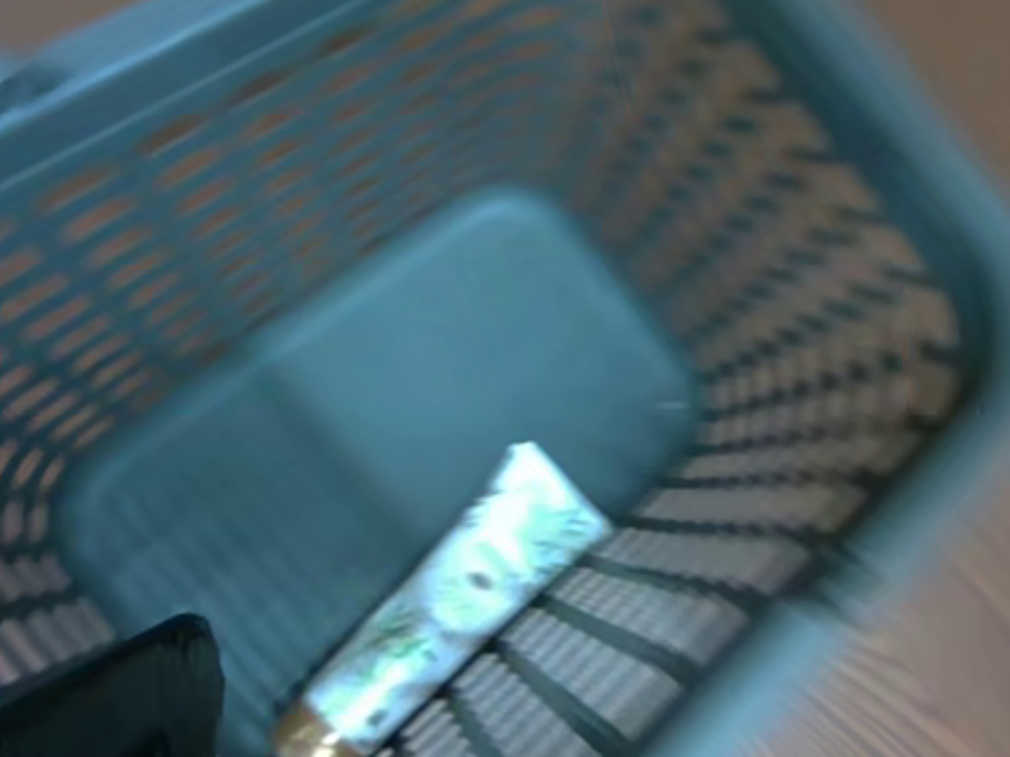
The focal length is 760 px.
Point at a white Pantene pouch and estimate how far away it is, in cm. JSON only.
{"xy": [521, 535], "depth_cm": 45.4}
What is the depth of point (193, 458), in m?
0.44
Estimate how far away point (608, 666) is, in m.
0.32
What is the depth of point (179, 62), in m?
0.24
